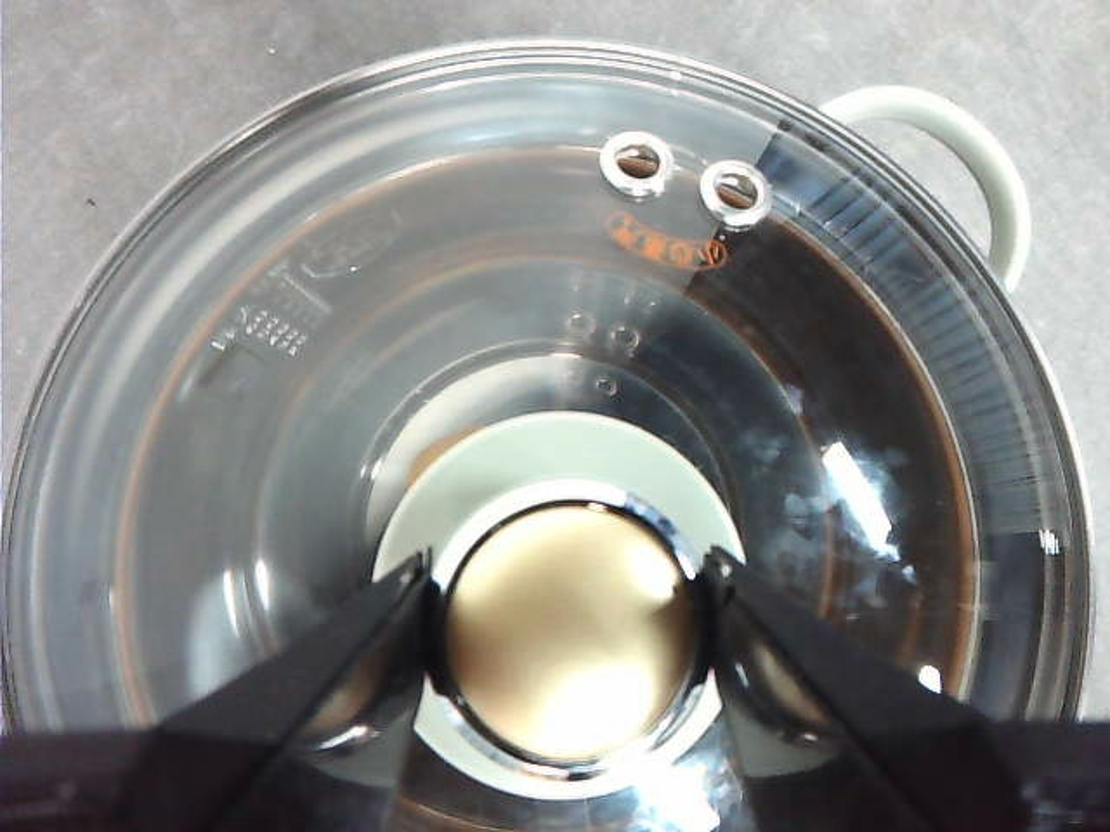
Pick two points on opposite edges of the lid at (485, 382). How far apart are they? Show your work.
Actual size ~ 22.4 cm
Edge pixels: (39, 388), (1045, 375)
Size in the image = sqrt((1045 - 39)**2 + (388 - 375)**2) = 1006 px
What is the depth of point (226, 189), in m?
0.18
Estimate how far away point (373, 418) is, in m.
0.23
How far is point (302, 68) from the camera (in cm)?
32.0
